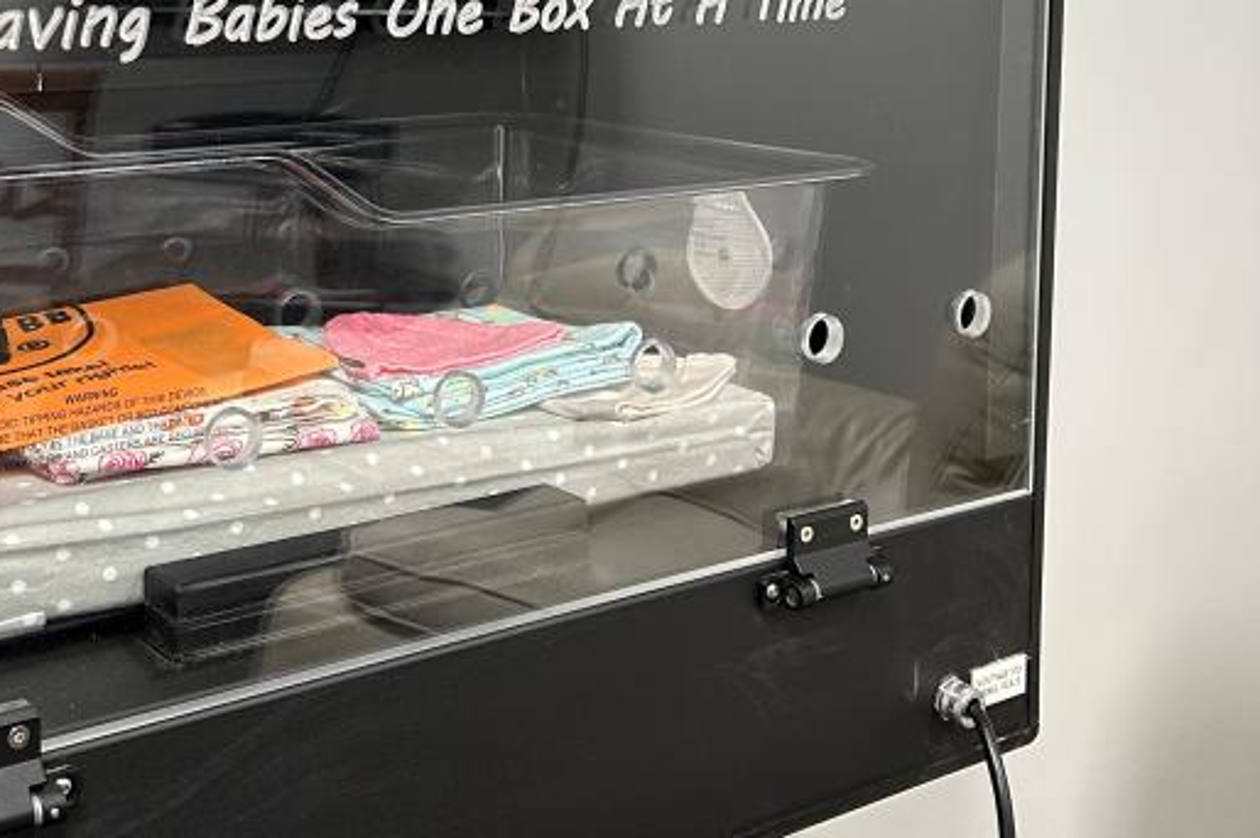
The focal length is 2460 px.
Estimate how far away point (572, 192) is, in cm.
156.9
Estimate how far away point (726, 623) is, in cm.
157.7
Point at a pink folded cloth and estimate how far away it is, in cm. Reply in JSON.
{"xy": [432, 341], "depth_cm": 151.1}
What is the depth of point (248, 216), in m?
1.447
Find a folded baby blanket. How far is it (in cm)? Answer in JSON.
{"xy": [209, 434], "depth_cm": 141.9}
